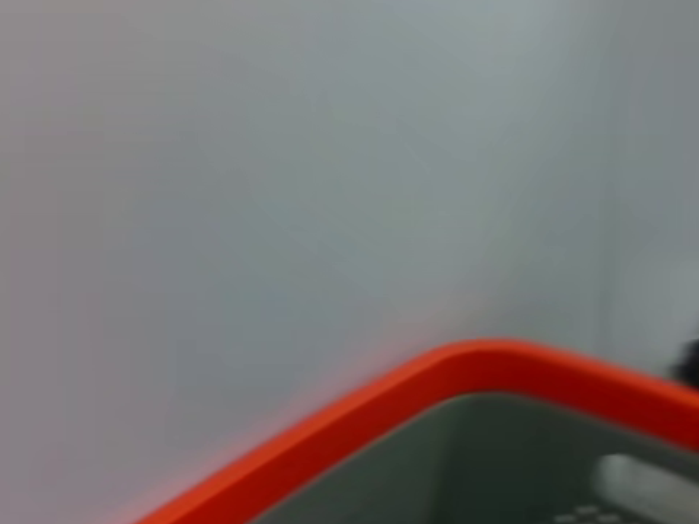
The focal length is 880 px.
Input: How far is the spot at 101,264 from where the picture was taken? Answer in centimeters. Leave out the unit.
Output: 27.8
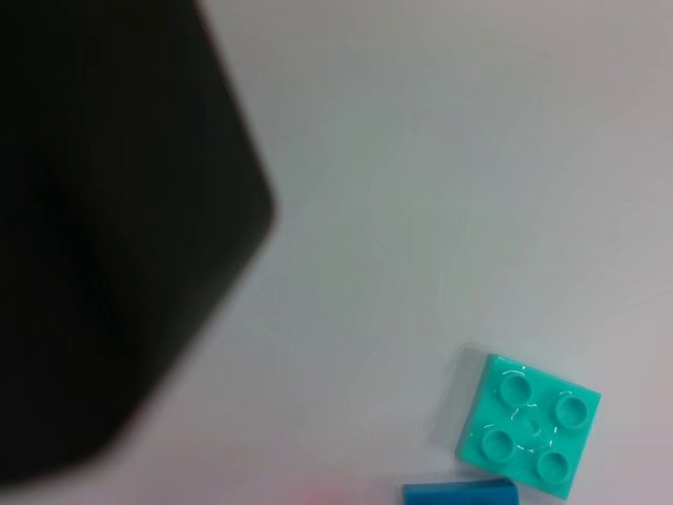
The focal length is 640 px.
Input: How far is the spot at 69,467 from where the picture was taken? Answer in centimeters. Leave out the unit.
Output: 19.0
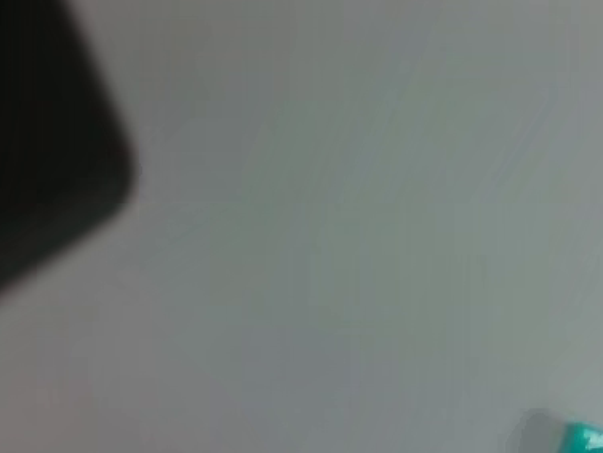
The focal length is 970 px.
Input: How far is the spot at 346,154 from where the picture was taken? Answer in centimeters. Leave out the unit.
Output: 20.7
